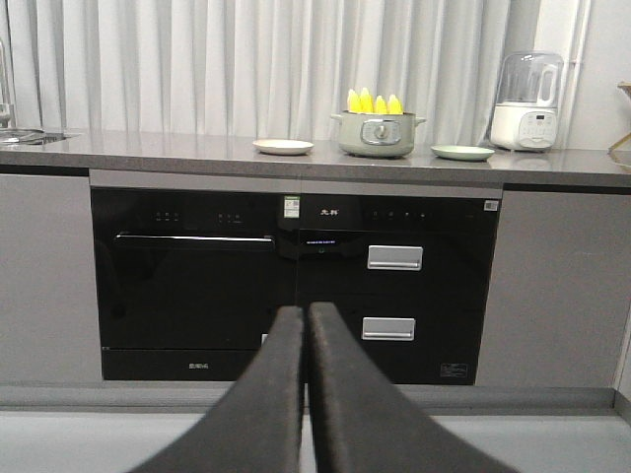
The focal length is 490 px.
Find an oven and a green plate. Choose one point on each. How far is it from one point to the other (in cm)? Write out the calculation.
Oven: pixel (192, 282), depth ≈ 144.3 cm
Green plate: pixel (462, 154), depth ≈ 150.7 cm
Difference across the image ≈ 90.6 cm
Depth difference = 150.7 - 144.3 = 6.4 cm
Distance = sqrt(difference across the image^2 + depth difference^2) = sqrt(90.6^2 + 6.4^2) = 90.8 cm
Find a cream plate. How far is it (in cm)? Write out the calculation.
Position in the image: (283, 148)
Edges: (254, 147), (312, 147)
Size in pixels = 312 - 254 = 58 px
Physical size ≈ 17.7 cm
Depth = focal length * physical size / size in pixels = 490 * 17.7 / 58 = 149.5 cm
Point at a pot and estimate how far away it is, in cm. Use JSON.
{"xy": [376, 136], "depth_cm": 145.4}
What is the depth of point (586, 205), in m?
1.43
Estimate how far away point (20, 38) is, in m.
1.82
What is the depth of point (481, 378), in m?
1.59
